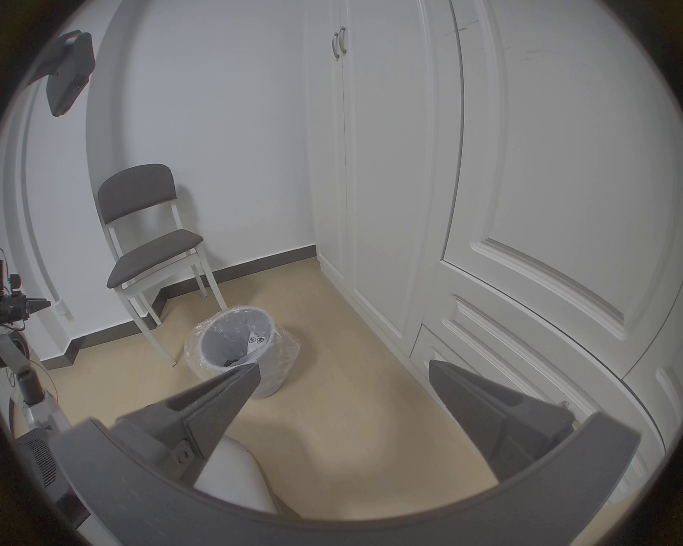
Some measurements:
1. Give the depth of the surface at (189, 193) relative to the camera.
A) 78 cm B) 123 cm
A
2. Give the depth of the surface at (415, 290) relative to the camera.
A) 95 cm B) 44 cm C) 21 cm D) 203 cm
B
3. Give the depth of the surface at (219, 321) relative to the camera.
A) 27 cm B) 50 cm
B
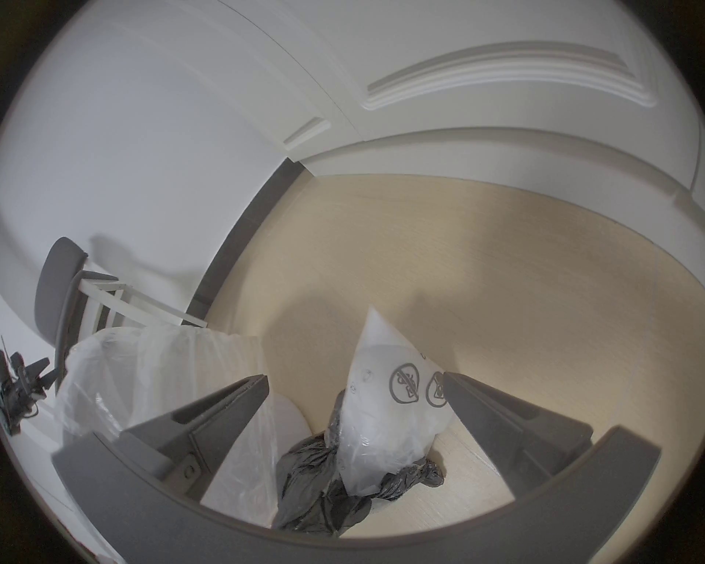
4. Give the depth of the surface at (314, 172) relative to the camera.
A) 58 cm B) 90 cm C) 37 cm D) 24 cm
A
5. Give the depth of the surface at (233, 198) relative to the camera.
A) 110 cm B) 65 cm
B
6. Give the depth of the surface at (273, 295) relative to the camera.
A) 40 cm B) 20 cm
A
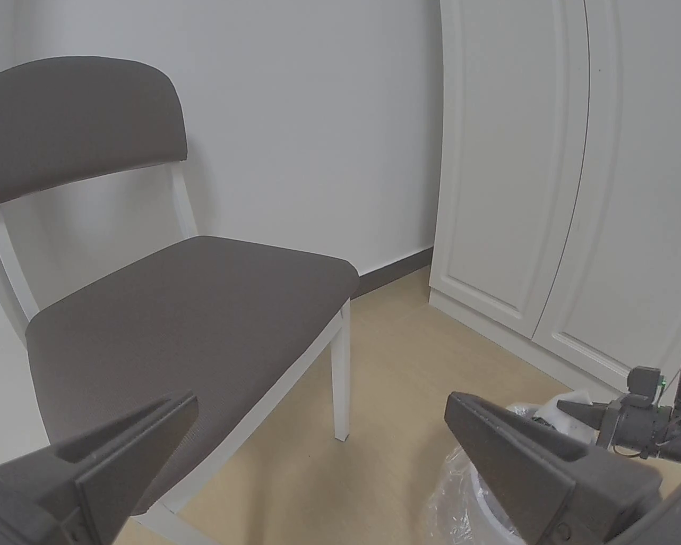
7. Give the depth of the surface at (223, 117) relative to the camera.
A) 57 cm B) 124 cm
A
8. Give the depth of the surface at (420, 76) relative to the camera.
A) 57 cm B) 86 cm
B
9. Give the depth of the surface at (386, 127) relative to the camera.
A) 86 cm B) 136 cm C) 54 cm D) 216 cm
A
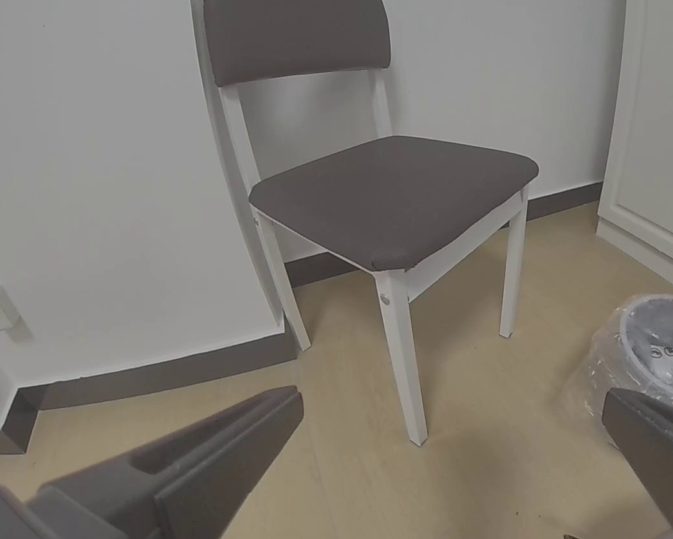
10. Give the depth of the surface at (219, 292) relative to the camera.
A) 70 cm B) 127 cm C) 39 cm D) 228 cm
A
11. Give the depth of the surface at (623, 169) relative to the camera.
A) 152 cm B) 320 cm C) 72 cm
C
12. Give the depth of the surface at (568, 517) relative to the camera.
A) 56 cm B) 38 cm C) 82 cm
B
